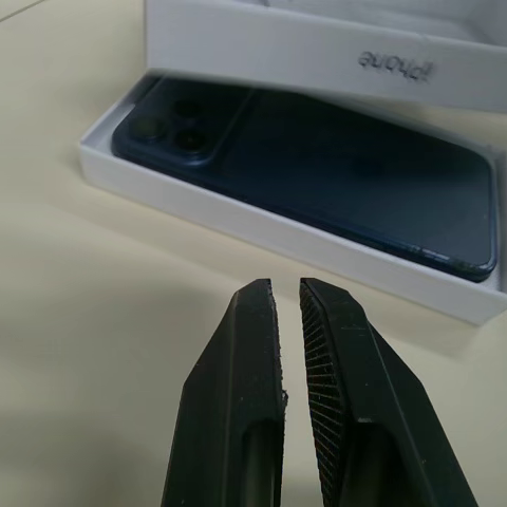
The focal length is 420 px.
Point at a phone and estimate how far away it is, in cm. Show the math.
Location: (222, 152)
Opposite edges: (136, 103), (496, 223)
Apparent span = √((496 - 136)² + (223 - 103)²) = 379 px
Real span ≈ 16.4 cm
Distance from the camera = focal length · real span / apparent span = 420 · 16.4 / 379 = 18.2 cm
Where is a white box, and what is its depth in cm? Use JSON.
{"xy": [346, 53], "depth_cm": 13.1}
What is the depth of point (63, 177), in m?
0.176
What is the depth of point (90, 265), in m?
0.153
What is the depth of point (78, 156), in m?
0.185
